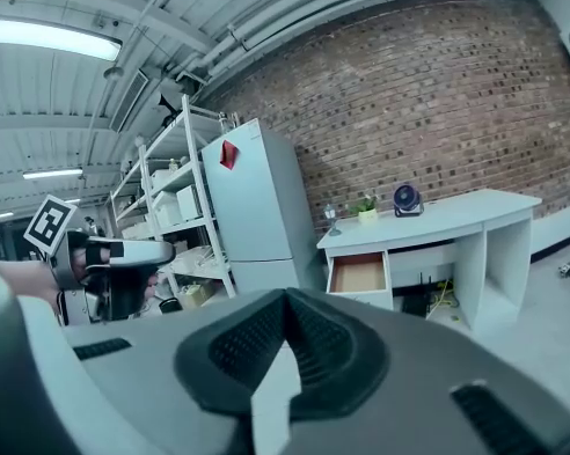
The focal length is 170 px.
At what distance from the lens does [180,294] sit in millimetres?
1672

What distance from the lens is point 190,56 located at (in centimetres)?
115.4

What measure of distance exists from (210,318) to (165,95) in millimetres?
2326

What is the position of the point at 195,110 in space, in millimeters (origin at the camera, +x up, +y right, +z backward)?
(953, -756, -1169)

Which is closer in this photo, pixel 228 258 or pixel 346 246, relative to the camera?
pixel 346 246

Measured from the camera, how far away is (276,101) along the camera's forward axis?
4.511ft

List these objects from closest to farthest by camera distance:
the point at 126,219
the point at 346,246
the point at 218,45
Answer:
the point at 346,246, the point at 218,45, the point at 126,219

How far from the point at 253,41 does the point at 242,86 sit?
0.49 meters

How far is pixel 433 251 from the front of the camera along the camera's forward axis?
1.05m

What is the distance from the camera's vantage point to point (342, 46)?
3.218 feet

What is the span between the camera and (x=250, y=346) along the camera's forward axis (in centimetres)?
7.4

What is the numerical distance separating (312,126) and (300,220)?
804 millimetres

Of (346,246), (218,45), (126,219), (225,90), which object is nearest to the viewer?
(346,246)

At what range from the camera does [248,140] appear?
92.7 centimetres

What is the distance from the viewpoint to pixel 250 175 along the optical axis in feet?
3.21

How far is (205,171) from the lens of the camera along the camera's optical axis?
1.13 meters

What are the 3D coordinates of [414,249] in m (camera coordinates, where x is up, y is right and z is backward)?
(-0.183, 0.935, -1.120)

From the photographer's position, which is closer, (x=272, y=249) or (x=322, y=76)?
(x=272, y=249)

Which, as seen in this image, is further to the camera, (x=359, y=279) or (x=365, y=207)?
(x=365, y=207)

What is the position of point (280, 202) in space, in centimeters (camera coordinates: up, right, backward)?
(14.4, -2.3, -98.8)

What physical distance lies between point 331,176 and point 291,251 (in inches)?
29.03

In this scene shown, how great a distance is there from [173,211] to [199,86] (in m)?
1.50

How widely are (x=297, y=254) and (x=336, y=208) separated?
1.897ft
